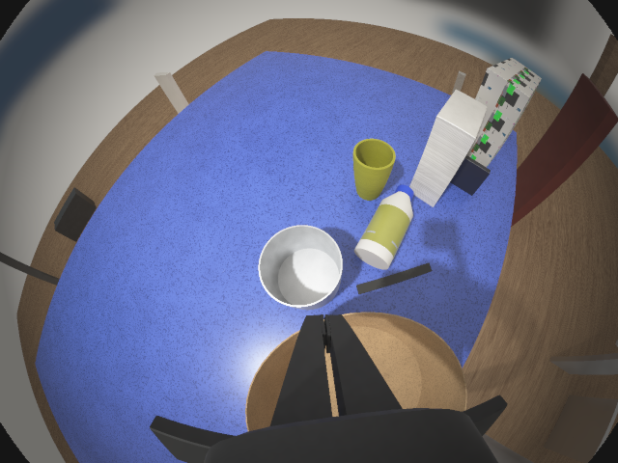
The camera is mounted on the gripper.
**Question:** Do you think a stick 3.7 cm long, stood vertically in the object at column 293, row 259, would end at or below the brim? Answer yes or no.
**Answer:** yes

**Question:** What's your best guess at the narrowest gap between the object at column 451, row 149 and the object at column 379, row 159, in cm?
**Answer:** about 4.1 cm

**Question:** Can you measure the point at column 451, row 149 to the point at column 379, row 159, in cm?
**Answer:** about 12.1 cm

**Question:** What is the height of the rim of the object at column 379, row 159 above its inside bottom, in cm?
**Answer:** about 9.2 cm

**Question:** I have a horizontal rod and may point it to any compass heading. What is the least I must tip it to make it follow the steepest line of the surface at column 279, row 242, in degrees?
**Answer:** about 90°

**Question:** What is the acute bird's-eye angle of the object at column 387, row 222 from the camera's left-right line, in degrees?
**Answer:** about 57°

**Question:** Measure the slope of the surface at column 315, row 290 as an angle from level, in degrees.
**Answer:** about 0°

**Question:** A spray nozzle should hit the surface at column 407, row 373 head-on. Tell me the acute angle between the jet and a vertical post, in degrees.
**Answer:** about 0°

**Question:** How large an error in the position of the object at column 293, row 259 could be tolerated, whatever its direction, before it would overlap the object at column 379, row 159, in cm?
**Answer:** about 10.4 cm

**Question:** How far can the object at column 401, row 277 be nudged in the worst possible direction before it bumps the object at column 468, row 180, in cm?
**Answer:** about 17.0 cm

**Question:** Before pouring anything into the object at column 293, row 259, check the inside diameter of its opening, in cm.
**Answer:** about 9.4 cm

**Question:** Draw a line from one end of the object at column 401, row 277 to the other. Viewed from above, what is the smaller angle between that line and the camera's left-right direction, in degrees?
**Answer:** about 12°

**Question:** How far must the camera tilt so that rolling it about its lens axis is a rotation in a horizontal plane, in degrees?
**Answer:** about 25°

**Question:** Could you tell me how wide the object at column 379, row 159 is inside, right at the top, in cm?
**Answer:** about 5.3 cm

